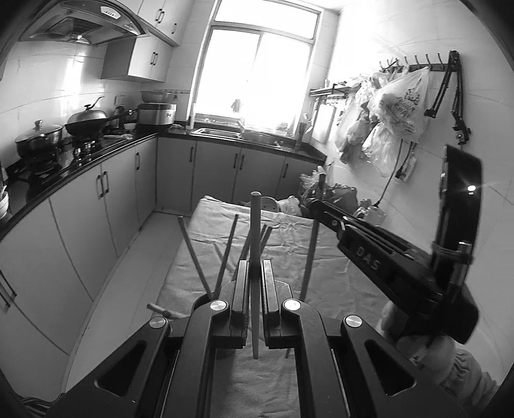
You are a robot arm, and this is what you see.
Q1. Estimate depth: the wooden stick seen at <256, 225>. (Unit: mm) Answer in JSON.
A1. {"estimate_mm": 112}

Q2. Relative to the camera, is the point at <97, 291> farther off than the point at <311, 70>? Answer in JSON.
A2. {"estimate": false}

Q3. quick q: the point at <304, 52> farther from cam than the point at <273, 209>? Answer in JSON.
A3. {"estimate": true}

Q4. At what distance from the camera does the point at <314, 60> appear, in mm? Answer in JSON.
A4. {"estimate_mm": 1537}

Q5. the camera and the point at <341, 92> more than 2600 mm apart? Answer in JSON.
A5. {"estimate": false}

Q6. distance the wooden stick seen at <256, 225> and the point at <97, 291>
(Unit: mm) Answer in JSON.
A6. {"estimate_mm": 1267}

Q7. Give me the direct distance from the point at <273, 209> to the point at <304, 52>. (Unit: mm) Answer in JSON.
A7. {"estimate_mm": 1863}

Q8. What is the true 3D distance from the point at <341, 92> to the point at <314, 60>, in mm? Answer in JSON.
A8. {"estimate_mm": 725}

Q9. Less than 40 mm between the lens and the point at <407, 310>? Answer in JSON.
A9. {"estimate": false}

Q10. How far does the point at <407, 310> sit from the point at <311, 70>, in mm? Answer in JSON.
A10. {"estimate_mm": 2239}

